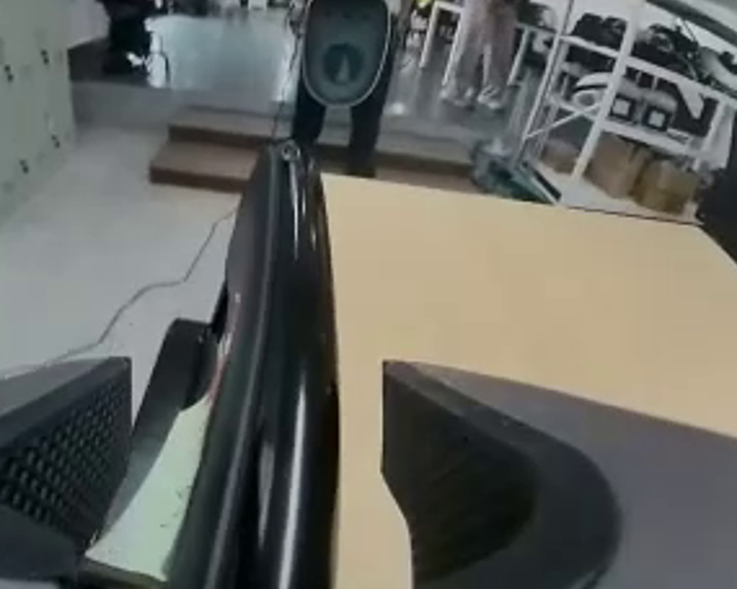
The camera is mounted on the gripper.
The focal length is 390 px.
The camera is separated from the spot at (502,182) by 238 cm.
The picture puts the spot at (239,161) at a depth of 184 cm.
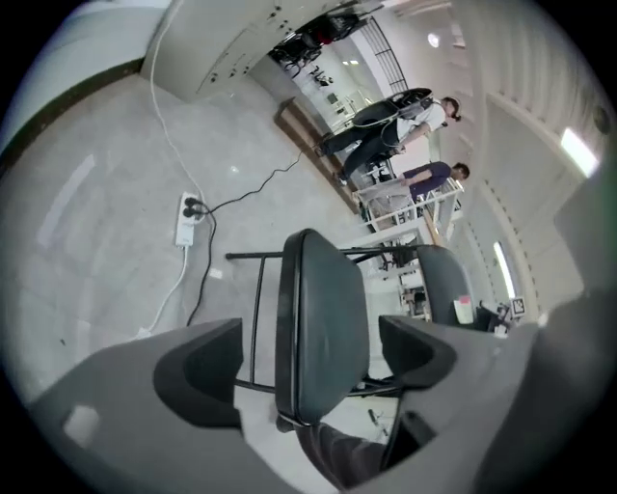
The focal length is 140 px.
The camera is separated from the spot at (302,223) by 102 cm.
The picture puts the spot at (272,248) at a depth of 73 cm.
